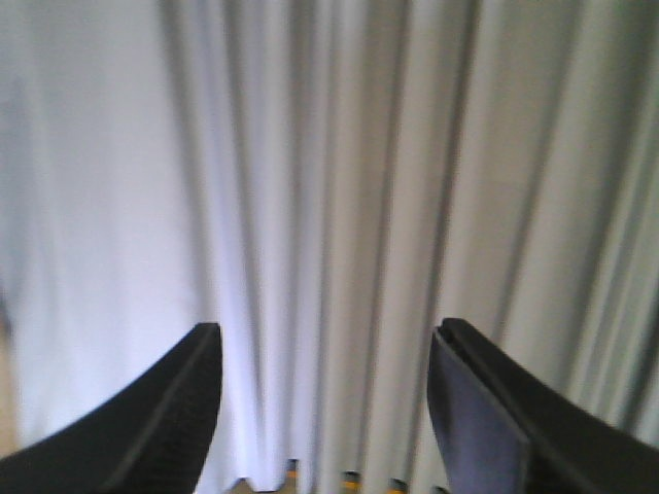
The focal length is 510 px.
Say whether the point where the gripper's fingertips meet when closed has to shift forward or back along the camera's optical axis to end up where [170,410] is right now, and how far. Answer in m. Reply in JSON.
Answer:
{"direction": "back", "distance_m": 0.039}

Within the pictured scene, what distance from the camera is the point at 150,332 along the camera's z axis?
39.33 inches

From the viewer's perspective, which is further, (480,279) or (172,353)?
(480,279)

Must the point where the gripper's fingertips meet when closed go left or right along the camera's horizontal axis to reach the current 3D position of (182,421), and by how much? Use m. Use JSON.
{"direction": "left", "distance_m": 0.025}

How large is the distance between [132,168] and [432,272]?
0.600 meters

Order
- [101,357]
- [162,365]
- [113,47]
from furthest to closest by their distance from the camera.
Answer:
[101,357] > [113,47] > [162,365]

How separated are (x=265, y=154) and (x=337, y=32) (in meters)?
0.243

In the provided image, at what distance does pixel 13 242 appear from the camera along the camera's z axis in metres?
1.021

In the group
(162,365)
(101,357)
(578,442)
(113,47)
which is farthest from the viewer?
(101,357)

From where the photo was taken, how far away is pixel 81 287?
96.2cm

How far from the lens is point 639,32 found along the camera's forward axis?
32.12 inches

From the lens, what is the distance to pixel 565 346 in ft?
3.302

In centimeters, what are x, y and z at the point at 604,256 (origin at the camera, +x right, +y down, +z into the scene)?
(47.7, 4.5, 90.0)

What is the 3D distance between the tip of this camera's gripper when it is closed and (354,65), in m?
0.802

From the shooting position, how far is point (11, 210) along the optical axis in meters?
1.003

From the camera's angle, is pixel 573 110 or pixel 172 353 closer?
pixel 172 353

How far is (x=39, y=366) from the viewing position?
106.6cm

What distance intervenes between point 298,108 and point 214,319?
0.464 m

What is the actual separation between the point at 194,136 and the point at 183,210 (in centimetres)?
13.4

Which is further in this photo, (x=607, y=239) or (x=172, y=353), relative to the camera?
(x=607, y=239)

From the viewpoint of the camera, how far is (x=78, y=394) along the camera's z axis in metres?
1.012

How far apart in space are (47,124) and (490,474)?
37.50 inches

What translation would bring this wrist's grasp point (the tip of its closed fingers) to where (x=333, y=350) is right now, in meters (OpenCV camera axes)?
(0.004, 0.218, 0.938)

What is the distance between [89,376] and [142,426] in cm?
106.7

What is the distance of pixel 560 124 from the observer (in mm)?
860

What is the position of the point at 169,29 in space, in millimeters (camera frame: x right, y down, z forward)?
(-264, -330, 837)

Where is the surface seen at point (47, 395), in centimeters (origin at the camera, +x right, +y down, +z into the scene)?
(-58.7, 34.2, 106.5)
